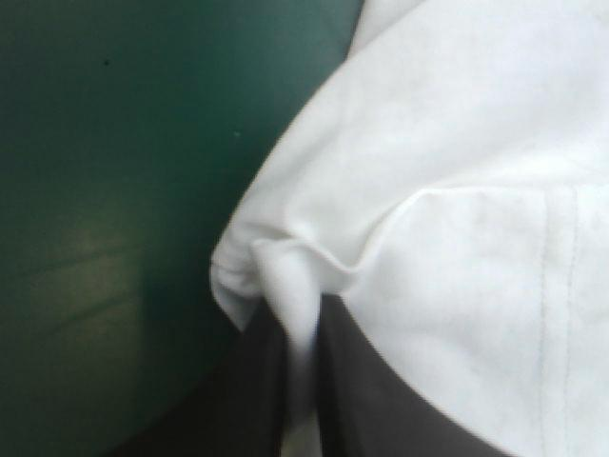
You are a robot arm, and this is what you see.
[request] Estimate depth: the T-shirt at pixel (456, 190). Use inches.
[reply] 5.4 inches.
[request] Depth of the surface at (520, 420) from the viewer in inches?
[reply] 5.6 inches.
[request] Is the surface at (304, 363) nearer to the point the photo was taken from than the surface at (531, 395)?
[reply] Yep.
